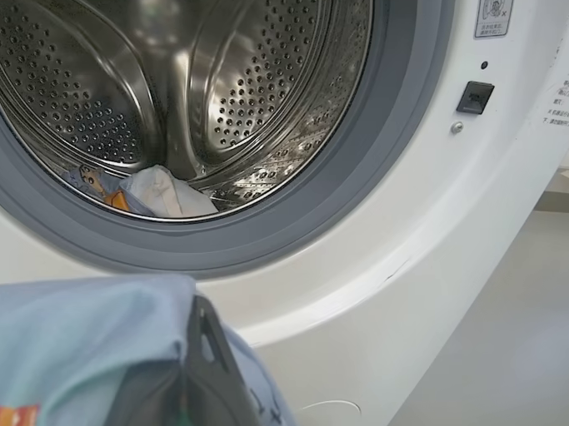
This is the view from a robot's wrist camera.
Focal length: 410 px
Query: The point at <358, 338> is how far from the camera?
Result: ~402 mm
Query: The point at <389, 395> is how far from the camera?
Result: ~480 mm
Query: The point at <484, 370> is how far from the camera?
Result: ~731 mm
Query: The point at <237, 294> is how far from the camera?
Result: ~347 mm
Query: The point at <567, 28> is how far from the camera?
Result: ~290 mm
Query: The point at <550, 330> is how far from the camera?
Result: ~870 mm
